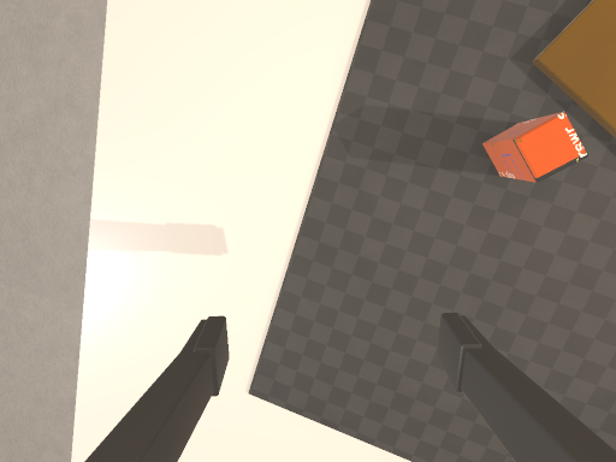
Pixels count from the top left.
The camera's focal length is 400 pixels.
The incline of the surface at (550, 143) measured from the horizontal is 0°.
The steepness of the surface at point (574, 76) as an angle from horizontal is 0°.
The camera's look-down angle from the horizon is 75°.
